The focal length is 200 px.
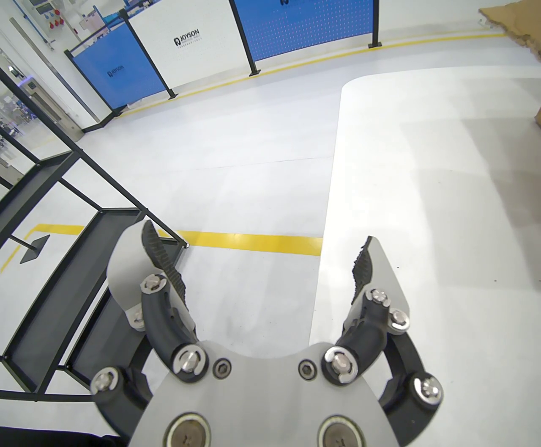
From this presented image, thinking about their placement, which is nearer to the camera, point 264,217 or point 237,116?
point 264,217

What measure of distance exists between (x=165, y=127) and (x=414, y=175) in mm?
2632

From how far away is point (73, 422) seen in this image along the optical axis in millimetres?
857

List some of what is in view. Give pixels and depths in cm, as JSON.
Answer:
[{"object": "black metal rack", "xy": [58, 273], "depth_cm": 83.5}]

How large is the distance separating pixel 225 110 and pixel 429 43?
82.56 inches

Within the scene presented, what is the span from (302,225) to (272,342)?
0.547m

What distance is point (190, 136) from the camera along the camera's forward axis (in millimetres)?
1956

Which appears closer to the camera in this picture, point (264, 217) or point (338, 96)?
point (264, 217)

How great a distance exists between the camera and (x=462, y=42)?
1.610 meters

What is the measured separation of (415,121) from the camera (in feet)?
1.080

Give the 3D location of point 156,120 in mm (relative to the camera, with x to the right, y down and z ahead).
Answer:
(-1354, -1384, 2538)

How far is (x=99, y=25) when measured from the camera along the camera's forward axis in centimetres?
309.7

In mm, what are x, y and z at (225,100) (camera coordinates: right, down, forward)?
(-410, -1430, 2239)

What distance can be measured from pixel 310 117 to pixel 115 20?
3009 mm

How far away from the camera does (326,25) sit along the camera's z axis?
1968mm

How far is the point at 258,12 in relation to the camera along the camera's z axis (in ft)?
6.550

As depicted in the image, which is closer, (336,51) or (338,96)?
(338,96)

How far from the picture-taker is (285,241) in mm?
1017
